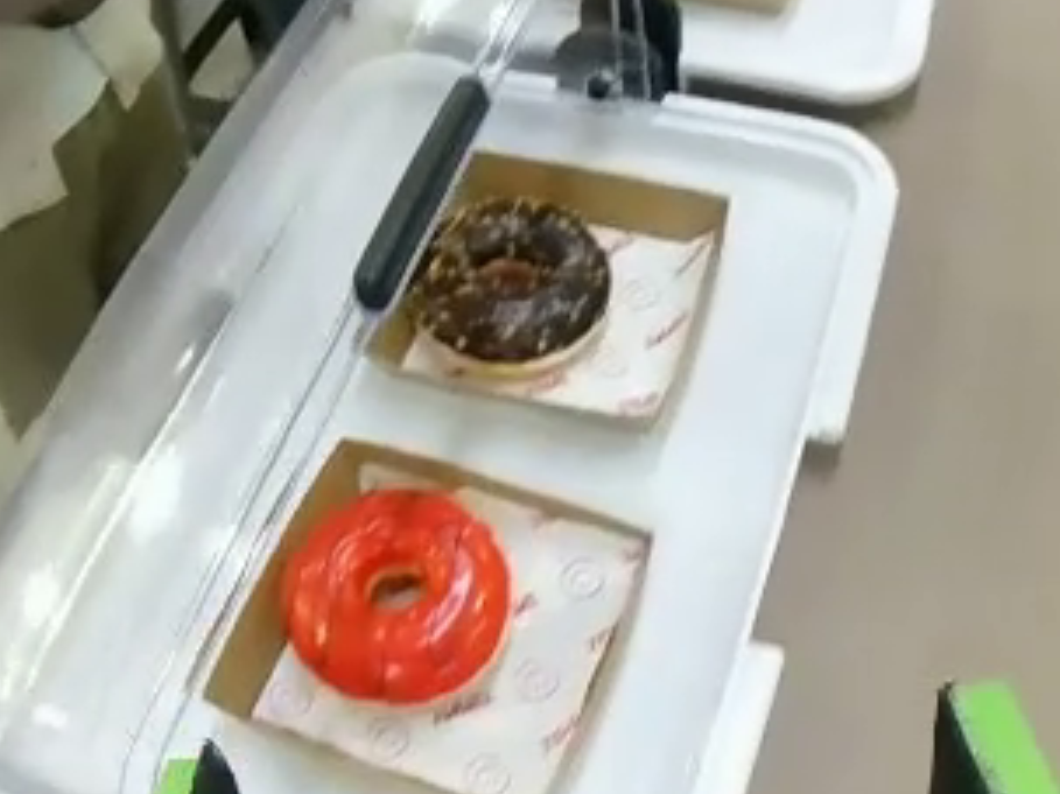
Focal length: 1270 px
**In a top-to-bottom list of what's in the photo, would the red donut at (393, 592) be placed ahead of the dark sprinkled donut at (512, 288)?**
No.

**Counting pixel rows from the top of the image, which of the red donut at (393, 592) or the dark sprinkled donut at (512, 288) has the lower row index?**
The dark sprinkled donut.

